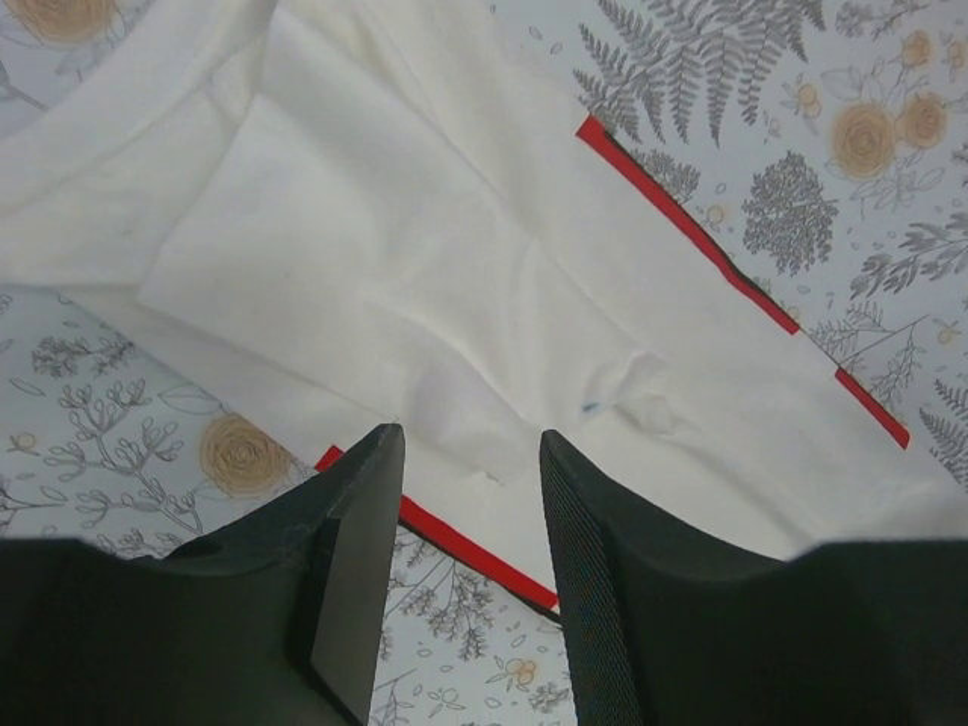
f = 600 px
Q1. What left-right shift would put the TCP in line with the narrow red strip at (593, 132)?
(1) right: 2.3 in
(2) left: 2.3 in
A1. 1

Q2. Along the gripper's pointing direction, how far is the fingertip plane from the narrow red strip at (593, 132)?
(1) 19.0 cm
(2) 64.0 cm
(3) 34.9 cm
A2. 1

